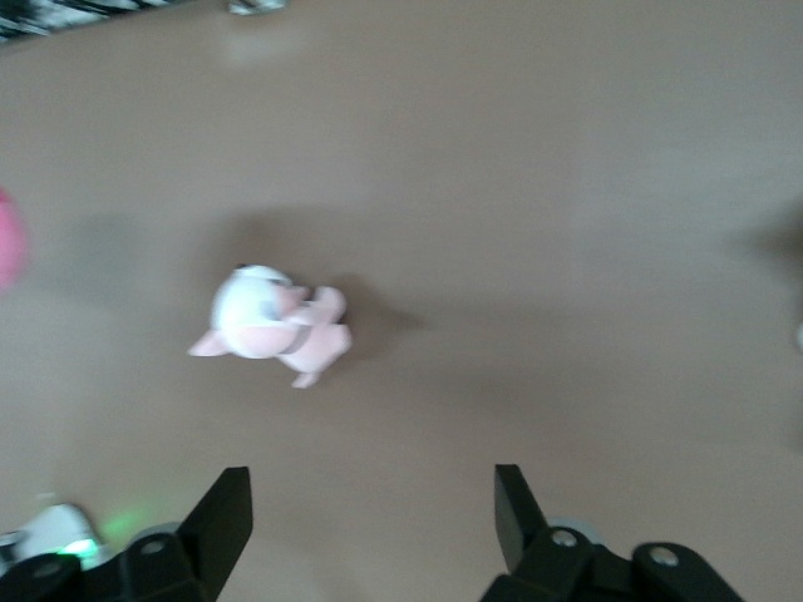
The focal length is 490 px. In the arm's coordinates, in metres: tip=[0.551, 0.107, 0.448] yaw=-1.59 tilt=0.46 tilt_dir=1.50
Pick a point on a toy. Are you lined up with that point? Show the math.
Toy: pixel (264, 319)
Spot straight below the gripper: (562, 319)
Offset right in the picture ≈ -0.306 m
Offset up in the picture ≈ 0.007 m
Picture right, in the arm's axes = (cos(yaw), sin(yaw)) = (cos(-1.59), sin(-1.59)) = (-0.019, -1.000)
Picture up, in the arm's axes = (-sin(yaw), cos(yaw)) = (1.000, -0.019)
Move = offset right · picture right + offset up · picture up = -0.306 · (-0.019, -1.000) + 0.007 · (1.000, -0.019) = (0.013, 0.306) m
Target = tip + move = (0.551, 0.107) + (0.013, 0.306) = (0.564, 0.413) m
Length of the move = √(0.013² + 0.306²) = 0.306 m
Lined up (within 0.02 m)? 0.306 ≥ 0.02, so no
